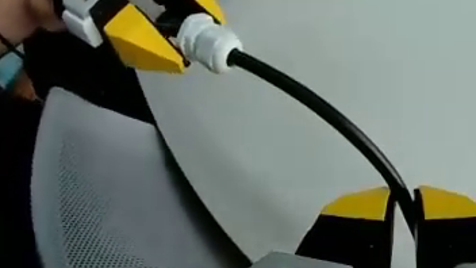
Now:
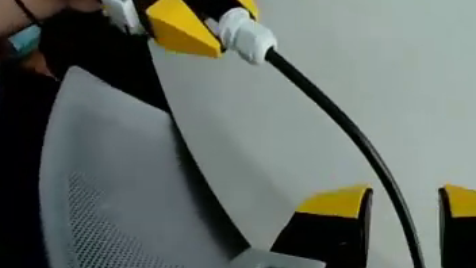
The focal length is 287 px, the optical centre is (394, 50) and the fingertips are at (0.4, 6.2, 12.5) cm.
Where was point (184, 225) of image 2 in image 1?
[178, 237]
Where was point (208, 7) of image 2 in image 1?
[170, 16]
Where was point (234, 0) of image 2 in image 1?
[196, 5]
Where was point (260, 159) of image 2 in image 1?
[248, 165]
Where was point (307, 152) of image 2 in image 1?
[297, 153]
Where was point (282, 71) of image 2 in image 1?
[255, 72]
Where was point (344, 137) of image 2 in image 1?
[332, 131]
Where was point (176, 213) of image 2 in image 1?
[169, 226]
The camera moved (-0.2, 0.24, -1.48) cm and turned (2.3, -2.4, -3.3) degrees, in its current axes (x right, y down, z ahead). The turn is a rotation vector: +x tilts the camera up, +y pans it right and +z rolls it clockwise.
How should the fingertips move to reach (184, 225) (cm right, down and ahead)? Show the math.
In image 1: (178, 237)
Lens distortion: too large to triangulate
Estimated depth ≈ 17.5 cm
Right of the camera ≈ -19.5 cm
Down from the camera ≈ 16.3 cm
From the fingertips = (right, down, depth) − fingertips = (-19.5, 16.3, 17.5) − (0.4, 6.2, 12.5) = (-19.9, 10.1, 5.0) cm
Would the fingertips close on that exact spot? no
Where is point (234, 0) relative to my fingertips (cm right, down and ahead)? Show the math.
In image 1: (196, 5)
Lens distortion: too large to triangulate
Estimated depth ≈ 13.6 cm
Right of the camera ≈ -8.6 cm
Down from the camera ≈ -2.7 cm
From the fingertips = (right, down, depth) − fingertips = (-8.6, -2.7, 13.6) − (0.4, 6.2, 12.5) = (-9.0, -8.9, 1.1) cm
Would the fingertips close on that exact spot? no
